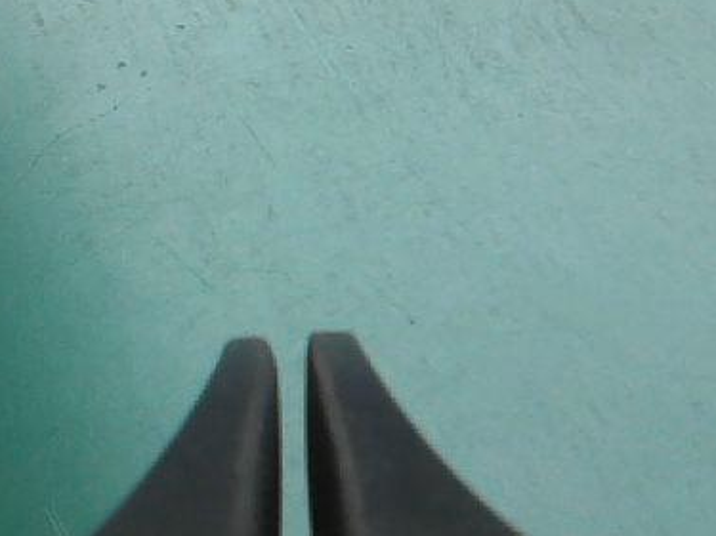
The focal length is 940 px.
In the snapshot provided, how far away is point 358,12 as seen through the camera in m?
0.376

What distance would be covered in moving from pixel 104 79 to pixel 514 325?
17.9 cm

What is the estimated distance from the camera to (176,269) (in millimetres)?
308

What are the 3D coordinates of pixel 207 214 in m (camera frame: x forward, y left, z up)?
(0.321, 0.052, 0.018)

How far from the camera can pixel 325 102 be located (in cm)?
34.9

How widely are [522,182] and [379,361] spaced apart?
0.086 meters

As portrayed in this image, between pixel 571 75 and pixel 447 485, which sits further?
pixel 571 75

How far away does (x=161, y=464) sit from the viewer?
0.290 ft

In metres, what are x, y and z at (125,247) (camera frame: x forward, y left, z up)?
(0.313, 0.078, 0.007)

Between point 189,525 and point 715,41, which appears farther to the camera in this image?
point 715,41

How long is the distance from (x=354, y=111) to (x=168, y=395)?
0.415 ft

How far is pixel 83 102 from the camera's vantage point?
0.347 meters

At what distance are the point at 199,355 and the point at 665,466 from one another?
136 mm

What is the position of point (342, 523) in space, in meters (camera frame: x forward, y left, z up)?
(0.082, 0.001, -0.021)

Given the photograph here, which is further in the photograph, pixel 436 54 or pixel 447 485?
pixel 436 54

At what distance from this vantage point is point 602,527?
10.63 inches

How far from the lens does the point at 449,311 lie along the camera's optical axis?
30.3cm

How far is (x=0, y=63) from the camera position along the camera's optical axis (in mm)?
357

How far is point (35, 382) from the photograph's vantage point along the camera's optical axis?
0.939ft

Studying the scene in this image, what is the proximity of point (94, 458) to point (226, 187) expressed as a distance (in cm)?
10.2

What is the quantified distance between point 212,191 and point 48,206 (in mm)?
57
